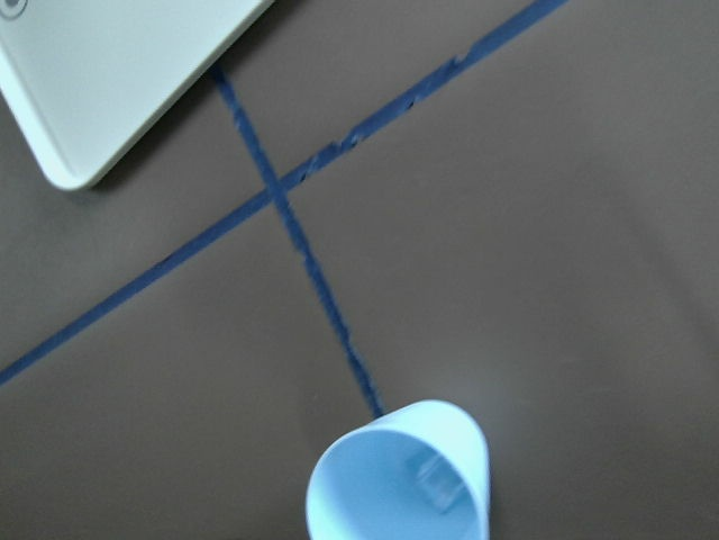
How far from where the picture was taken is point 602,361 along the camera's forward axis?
10.20 inches

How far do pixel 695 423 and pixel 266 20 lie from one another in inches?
12.70

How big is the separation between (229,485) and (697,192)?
0.32 m

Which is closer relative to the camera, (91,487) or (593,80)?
(593,80)

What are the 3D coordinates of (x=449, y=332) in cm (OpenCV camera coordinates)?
(4.9, 3.5, 28.6)

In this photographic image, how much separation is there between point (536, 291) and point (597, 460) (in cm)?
8.9

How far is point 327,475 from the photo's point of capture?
0.23m

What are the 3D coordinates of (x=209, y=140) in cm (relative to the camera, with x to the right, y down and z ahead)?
(-9.9, -8.3, 33.8)

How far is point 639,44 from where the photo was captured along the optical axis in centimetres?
24.9

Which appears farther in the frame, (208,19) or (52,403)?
(52,403)

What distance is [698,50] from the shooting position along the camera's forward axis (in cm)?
24.1

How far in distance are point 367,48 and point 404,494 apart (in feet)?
0.81

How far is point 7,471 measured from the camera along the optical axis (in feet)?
1.36

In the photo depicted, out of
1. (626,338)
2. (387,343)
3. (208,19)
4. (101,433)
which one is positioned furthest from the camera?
(101,433)

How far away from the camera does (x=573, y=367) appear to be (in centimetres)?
26.4

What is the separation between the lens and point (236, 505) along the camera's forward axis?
1.109ft

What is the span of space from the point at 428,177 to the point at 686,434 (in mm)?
180

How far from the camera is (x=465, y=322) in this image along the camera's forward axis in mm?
283

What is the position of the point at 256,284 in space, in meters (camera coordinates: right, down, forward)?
(-0.066, 0.010, 0.328)

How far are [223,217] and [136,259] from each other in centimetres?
7.7

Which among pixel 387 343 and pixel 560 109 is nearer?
pixel 560 109

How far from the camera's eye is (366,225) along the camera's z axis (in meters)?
0.30

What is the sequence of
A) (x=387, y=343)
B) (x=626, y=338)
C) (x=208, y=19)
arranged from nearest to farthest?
(x=626, y=338)
(x=387, y=343)
(x=208, y=19)
